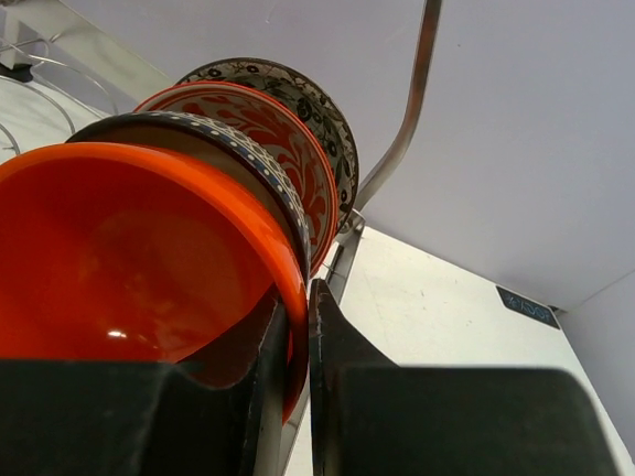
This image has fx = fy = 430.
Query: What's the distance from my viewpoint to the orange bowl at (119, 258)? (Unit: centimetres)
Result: About 17.0 centimetres
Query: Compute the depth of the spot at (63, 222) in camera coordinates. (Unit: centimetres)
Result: About 15.3 centimetres
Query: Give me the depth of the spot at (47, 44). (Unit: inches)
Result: About 11.6 inches
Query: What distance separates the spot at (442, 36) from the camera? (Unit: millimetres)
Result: About 334 millimetres
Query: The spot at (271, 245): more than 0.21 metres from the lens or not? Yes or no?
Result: No
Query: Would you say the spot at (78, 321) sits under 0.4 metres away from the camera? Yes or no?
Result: Yes
